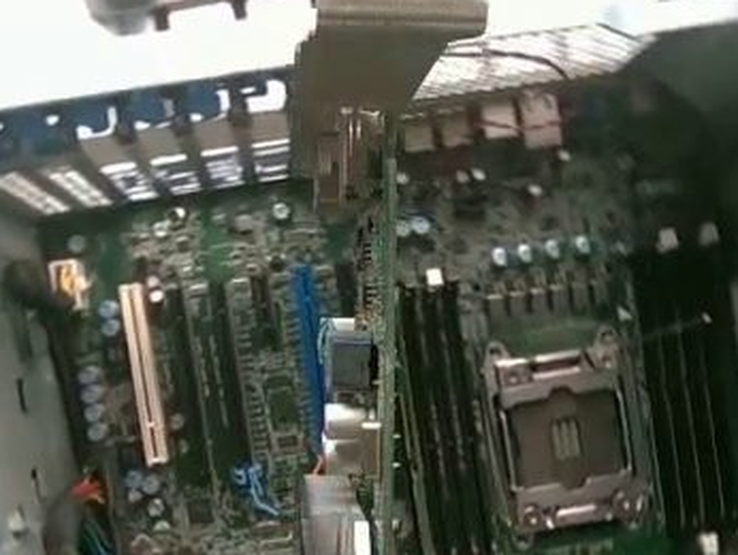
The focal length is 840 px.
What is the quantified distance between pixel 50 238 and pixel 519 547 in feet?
0.901

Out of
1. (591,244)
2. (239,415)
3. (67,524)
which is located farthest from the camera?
(591,244)

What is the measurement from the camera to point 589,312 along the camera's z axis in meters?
0.422

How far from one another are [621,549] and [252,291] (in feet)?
0.728

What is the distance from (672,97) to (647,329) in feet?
0.362

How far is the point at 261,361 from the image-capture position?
405 millimetres

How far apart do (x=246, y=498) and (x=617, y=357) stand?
194 mm

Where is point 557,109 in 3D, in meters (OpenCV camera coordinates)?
(0.086, -0.076, 0.405)

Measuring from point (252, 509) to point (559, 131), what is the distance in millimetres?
228

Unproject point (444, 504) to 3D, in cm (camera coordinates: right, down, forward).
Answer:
(3.7, 11.1, 40.4)

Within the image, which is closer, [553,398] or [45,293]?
[45,293]

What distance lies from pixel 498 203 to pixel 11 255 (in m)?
0.228

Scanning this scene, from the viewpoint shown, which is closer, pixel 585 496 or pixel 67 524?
pixel 67 524

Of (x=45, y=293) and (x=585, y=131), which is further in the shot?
(x=585, y=131)

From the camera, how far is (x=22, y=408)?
33.6 cm

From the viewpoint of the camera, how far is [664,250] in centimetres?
41.7

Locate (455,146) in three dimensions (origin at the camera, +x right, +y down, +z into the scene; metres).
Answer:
(0.041, -0.062, 0.417)

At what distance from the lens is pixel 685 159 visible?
433 millimetres

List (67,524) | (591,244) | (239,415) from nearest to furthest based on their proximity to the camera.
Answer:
(67,524)
(239,415)
(591,244)

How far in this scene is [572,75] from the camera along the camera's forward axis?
1.280 ft

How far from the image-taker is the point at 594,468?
0.413 m

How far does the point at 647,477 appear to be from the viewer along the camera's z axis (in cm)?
41.6

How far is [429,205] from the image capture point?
1.375 feet
